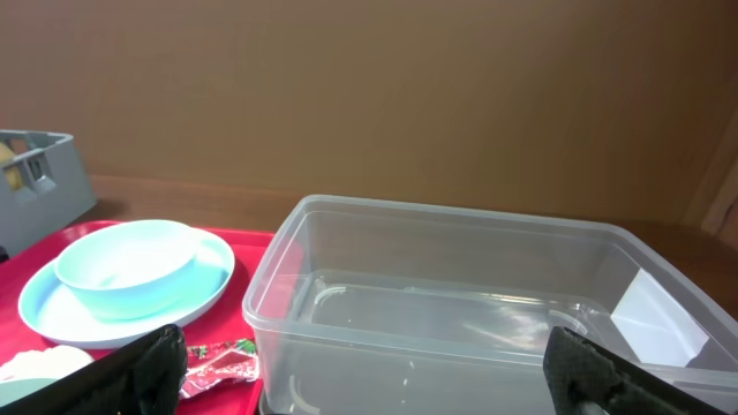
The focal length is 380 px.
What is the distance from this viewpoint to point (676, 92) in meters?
0.529

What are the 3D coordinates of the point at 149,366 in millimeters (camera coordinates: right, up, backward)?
(-46, -34, -79)

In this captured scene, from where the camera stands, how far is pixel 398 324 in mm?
356

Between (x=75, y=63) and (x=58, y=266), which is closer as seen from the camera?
(x=58, y=266)

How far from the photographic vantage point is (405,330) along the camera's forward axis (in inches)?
13.79

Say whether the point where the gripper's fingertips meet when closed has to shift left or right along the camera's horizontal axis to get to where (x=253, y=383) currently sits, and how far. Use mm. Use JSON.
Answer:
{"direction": "left", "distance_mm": 83}

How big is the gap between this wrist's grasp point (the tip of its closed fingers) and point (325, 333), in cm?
12.8

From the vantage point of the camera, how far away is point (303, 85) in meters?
0.560

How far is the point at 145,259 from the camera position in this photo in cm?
41.2

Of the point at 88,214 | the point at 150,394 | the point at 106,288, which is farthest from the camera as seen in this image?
the point at 88,214

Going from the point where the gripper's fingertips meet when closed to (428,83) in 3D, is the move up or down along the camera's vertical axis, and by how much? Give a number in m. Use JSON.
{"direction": "up", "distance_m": 0.214}

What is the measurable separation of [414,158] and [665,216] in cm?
42.9

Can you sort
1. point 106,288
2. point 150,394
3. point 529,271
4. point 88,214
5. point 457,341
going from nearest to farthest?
point 150,394
point 106,288
point 457,341
point 529,271
point 88,214

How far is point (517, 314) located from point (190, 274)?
0.328 m

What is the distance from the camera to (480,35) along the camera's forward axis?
514 mm

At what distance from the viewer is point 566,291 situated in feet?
1.247

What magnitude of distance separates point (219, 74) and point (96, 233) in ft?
0.960

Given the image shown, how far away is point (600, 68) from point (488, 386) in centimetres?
49.8

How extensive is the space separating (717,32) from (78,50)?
90.2cm

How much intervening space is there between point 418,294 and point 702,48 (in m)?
0.517

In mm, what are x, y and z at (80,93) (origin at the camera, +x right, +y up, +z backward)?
(-453, 178, -588)

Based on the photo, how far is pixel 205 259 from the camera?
0.415 m

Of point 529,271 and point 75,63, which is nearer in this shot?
point 529,271

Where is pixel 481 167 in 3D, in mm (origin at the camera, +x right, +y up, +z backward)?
(185, 61, -598)

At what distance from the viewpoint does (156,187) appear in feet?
2.018

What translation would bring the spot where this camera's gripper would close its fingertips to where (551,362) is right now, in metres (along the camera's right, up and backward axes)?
(0.046, -0.004, 0.003)

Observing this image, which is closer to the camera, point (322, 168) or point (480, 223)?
point (480, 223)
